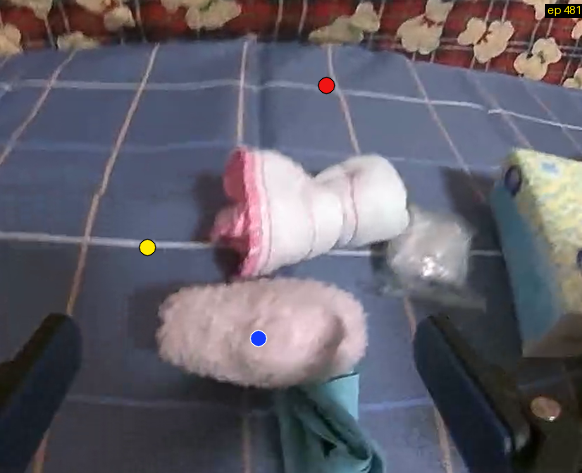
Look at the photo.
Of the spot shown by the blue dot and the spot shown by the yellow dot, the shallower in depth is the spot shown by the blue dot.
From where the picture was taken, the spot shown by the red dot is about 14.7 in away.
